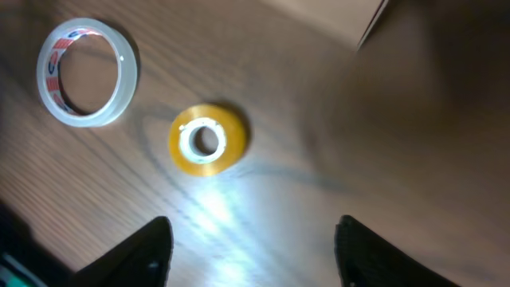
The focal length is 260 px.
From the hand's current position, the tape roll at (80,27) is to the left.
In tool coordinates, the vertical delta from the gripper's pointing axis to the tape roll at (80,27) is 7.0 centimetres up.
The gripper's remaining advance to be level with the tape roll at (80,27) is 17.1 centimetres.
